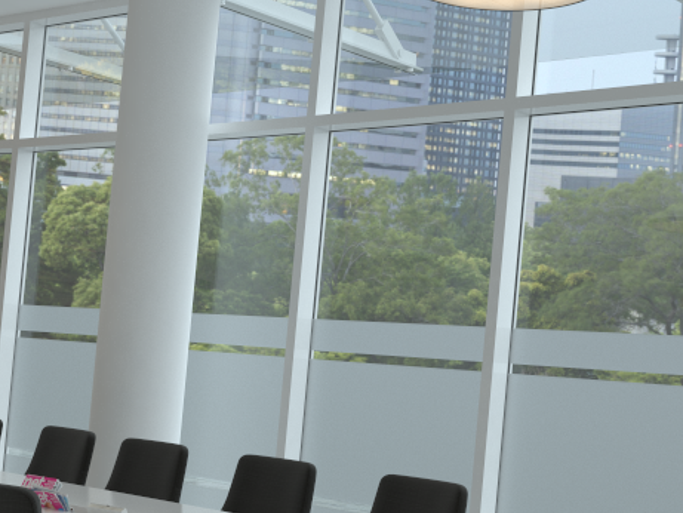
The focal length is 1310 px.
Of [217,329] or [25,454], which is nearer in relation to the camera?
[217,329]

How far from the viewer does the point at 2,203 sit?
11351mm

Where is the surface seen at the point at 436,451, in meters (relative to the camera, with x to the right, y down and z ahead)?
(0.60, 1.25, 8.41)

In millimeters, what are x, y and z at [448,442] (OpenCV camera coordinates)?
(674, 1182, 8367)

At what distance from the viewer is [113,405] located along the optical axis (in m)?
8.98

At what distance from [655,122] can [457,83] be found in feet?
4.72

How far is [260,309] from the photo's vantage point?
9490mm

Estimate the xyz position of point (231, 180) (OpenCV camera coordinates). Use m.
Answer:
(-0.82, -0.57, 9.82)

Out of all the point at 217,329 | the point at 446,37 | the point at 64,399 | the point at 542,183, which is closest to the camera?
the point at 542,183

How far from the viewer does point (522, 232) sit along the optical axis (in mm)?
8253

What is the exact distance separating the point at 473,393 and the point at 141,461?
2.43 metres

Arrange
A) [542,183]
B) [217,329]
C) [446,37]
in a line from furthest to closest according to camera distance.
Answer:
1. [217,329]
2. [446,37]
3. [542,183]

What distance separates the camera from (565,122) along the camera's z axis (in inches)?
322

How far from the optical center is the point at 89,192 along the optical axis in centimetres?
1073

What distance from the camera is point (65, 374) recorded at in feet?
34.9

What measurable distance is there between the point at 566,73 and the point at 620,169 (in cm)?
73

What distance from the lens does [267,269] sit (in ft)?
31.2

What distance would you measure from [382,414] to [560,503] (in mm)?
1411

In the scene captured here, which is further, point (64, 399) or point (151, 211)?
point (64, 399)

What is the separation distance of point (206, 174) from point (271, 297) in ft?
3.89

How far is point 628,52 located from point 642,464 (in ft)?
7.89

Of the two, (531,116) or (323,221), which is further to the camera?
(323,221)

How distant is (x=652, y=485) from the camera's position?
24.5 feet
